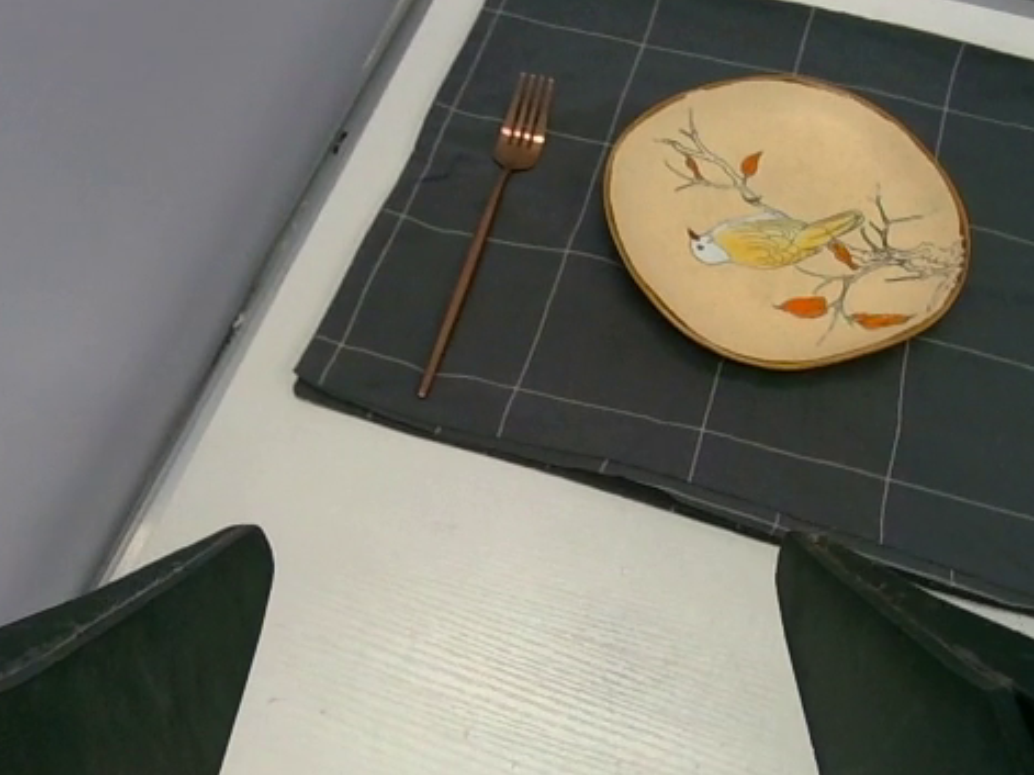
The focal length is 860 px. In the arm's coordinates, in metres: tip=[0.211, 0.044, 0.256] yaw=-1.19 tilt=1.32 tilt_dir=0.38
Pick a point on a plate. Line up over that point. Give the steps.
Plate: at (784, 220)
Where the gripper would land: (531, 730)
Gap right in the picture ≈ 0.139 m
Gap up in the picture ≈ 0.274 m
Picture right, in the arm's axes = (cos(yaw), sin(yaw)) = (cos(-1.19), sin(-1.19)) = (0.372, -0.928)
Picture up, in the arm's axes = (-sin(yaw), cos(yaw)) = (0.928, 0.372)
Move = gap right × picture right + gap up × picture up = 0.139 × (0.372, -0.928) + 0.274 × (0.928, 0.372) = (0.306, -0.027) m
Target = tip + move = (0.211, 0.044) + (0.306, -0.027) = (0.517, 0.017) m
Distance to move = √(0.306² + (-0.027)²) = 0.307 m
Lined up before moving (within 0.02 m)? 0.307 ≥ 0.02, so no
